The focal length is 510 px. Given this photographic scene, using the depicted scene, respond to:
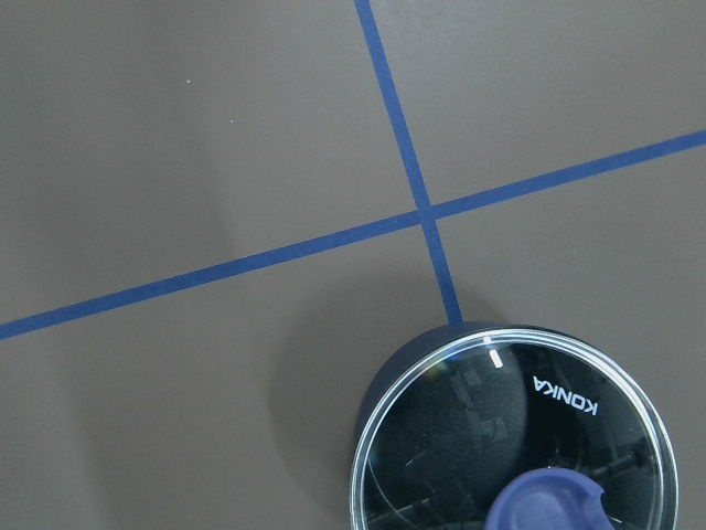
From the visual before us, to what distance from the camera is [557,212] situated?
1.184ft

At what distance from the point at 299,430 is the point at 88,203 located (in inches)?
8.35

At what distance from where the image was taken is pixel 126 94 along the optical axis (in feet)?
1.152

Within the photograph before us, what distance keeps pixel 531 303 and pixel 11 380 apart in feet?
1.187

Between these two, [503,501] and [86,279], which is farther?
[86,279]

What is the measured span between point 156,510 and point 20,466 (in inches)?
3.83

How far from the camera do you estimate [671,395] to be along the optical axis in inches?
14.27

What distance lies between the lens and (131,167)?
351mm

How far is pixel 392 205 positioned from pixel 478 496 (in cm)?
20.7

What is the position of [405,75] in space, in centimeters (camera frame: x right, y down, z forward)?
(3.7, -13.4, 35.8)

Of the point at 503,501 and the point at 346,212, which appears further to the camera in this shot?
the point at 346,212

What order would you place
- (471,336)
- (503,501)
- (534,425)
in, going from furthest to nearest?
(534,425) > (471,336) > (503,501)

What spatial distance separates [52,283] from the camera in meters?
0.349

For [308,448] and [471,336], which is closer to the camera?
[471,336]

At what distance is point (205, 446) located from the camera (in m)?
0.351

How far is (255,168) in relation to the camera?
0.354 meters

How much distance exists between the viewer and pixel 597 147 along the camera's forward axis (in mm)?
362

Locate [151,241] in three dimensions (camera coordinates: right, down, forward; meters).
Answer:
(-0.138, -0.018, 0.351)

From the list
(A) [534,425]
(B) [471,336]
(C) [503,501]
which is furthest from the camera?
(A) [534,425]

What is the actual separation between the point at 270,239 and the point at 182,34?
15.3 centimetres

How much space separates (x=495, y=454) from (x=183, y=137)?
0.997 feet

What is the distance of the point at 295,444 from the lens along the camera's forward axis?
0.353 m

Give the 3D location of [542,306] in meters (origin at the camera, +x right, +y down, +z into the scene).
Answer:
(0.133, 0.028, 0.360)
